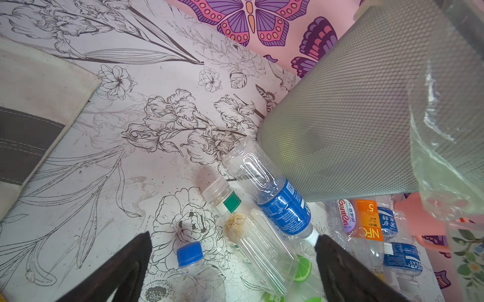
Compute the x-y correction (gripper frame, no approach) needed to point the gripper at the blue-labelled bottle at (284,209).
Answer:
0.079 metres to the right, then 0.113 metres down
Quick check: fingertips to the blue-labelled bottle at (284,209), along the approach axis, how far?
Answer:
0.135 metres
